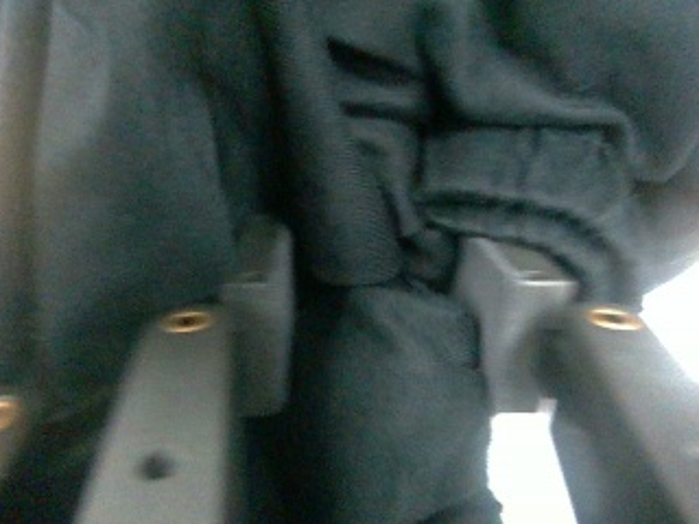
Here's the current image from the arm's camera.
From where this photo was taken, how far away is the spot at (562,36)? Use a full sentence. In camera coordinates, the spot at (562,36) has a depth of 9.0 cm.
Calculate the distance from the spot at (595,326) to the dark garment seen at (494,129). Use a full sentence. The Euclidean distance from the spot at (595,326) to the dark garment seen at (494,129) measures 4.4 cm.
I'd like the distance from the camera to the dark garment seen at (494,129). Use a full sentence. The dark garment seen at (494,129) is at a depth of 9.4 cm.
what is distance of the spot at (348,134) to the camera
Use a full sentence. The spot at (348,134) sits 8.9 cm from the camera.
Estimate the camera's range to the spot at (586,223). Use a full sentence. The spot at (586,223) has a depth from the camera of 9.3 cm.
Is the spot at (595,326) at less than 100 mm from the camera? yep
